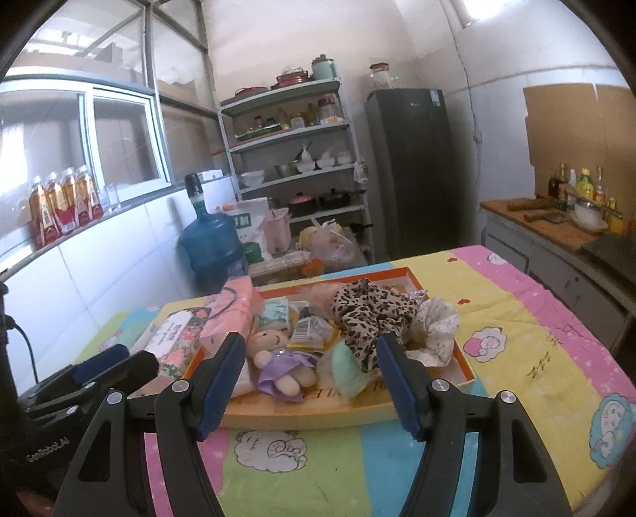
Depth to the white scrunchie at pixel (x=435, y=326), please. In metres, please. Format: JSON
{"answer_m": 0.215}
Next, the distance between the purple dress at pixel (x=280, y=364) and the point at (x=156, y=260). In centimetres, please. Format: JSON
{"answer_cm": 81.8}
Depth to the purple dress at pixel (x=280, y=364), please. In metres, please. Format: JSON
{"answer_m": 0.231}
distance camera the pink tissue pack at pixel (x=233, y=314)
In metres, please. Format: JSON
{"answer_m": 0.242}
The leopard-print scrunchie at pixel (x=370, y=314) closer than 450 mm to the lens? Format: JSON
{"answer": true}
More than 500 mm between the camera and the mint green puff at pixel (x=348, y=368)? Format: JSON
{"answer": false}
